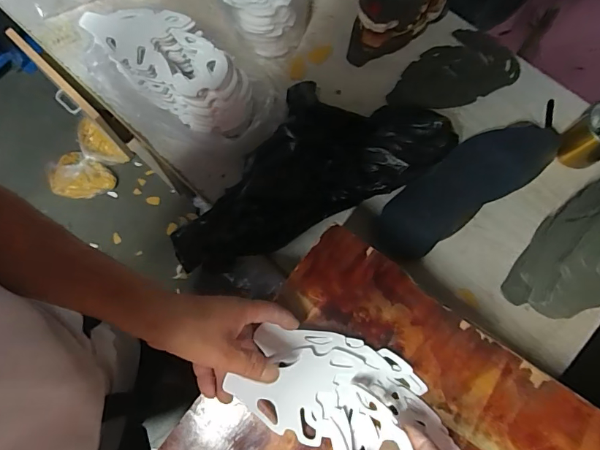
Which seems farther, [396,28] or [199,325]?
[396,28]

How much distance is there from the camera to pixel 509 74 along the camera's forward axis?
0.747 m

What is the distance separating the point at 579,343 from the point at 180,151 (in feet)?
2.236

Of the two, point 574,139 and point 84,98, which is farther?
point 84,98

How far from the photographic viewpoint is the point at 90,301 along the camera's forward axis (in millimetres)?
356

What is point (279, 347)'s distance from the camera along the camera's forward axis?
18.25 inches

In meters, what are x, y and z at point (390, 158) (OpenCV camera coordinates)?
(0.133, -0.099, 0.626)

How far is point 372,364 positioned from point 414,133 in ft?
1.171

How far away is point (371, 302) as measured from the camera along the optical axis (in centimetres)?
51.5

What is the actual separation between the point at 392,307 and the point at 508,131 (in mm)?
383

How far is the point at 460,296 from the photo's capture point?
653 mm

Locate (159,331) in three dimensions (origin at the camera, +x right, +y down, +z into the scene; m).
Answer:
(-0.125, 0.094, 0.358)

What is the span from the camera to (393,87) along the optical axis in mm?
738

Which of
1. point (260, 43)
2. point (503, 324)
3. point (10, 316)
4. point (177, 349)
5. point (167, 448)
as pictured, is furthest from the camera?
point (260, 43)

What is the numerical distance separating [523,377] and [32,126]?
169.8cm

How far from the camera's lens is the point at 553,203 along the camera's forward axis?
0.696m

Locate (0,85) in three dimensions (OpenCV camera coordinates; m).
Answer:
(-1.167, -0.541, 1.525)

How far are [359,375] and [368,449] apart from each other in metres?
0.077

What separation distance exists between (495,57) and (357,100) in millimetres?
259

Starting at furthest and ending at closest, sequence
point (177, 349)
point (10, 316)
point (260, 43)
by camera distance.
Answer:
1. point (260, 43)
2. point (177, 349)
3. point (10, 316)

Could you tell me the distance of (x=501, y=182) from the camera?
66.7 cm

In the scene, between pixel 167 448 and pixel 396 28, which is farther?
pixel 396 28

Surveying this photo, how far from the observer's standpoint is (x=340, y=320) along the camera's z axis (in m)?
0.504
